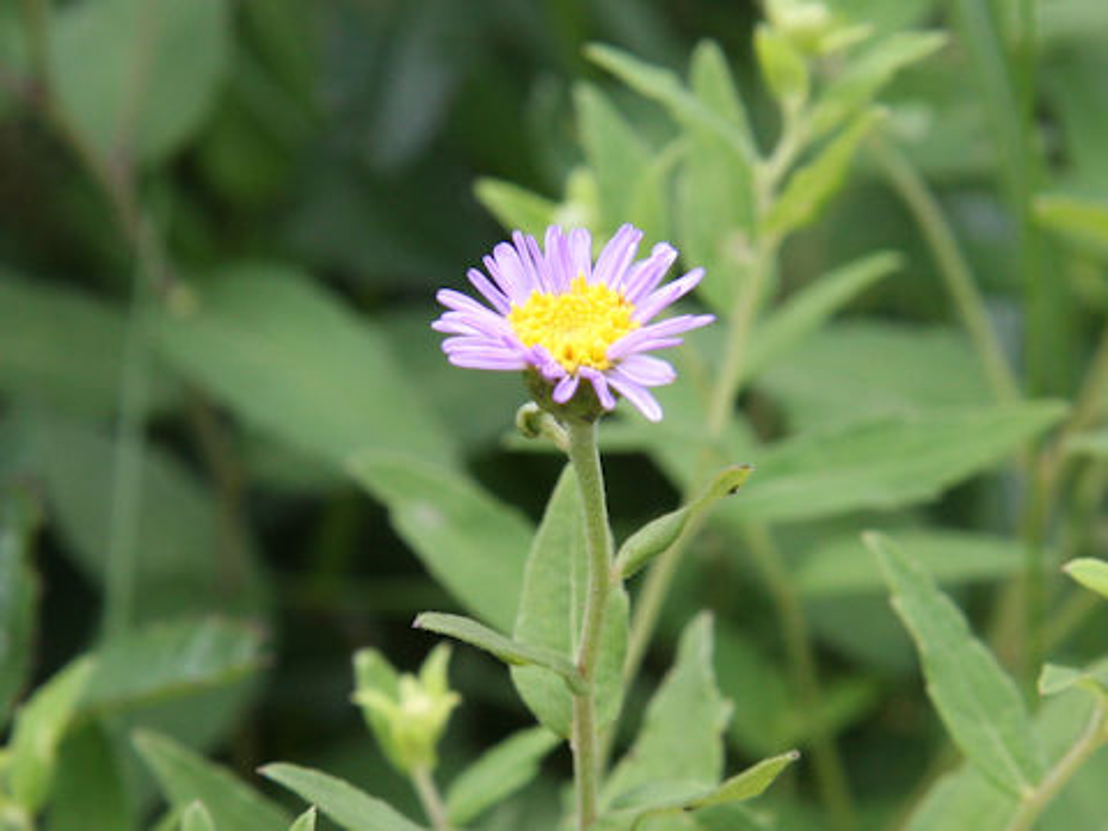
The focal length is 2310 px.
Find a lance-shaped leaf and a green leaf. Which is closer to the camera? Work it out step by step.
Lance-shaped leaf: at (566, 615), depth ≈ 24.9 cm
Green leaf: at (885, 462), depth ≈ 31.8 cm
Compare the depths: 24.9 < 31.8
Answer: lance-shaped leaf
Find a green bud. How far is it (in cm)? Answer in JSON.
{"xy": [405, 707], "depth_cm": 27.8}
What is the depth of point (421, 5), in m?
0.46
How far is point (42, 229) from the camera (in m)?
0.46
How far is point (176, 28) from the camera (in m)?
0.43
